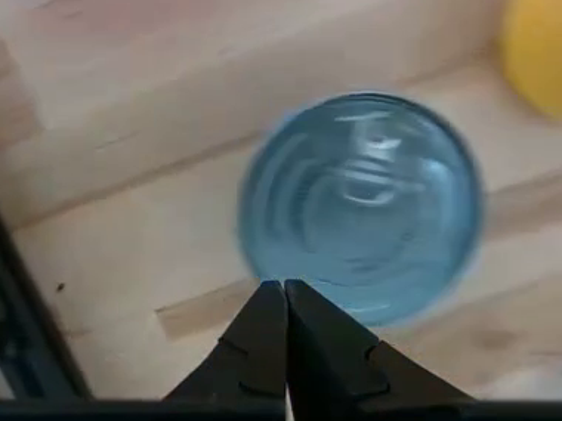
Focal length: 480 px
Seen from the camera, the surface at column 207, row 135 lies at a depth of 19.2 centimetres.
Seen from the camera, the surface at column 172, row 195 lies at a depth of 19.7 centimetres.
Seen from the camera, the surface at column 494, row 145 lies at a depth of 20.2 centimetres.
